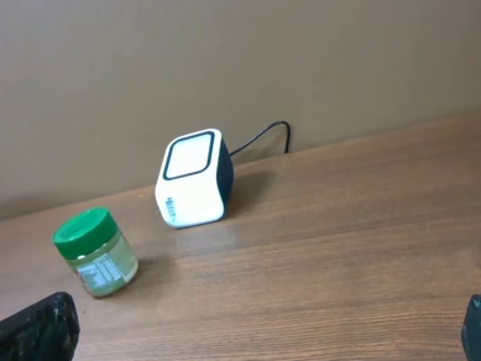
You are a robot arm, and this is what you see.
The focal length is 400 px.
Prompt: Which of the green-lidded jar or the white barcode scanner survives longer if the picture is cropped upward from its bottom?
Response: The white barcode scanner.

Prompt: If the arm swaps the places of the white barcode scanner and the green-lidded jar, which way does the white barcode scanner travel in the image, right or left?
Response: Left.

Prompt: Before grasping, the arm should get the green-lidded jar into the image centre. Should the camera yaw left or right?
Response: Left.

Prompt: Measuring the gap starting at the gripper and ending at the white barcode scanner, which direction would the ruler point, from the camera's view, right or left?
Response: Left.

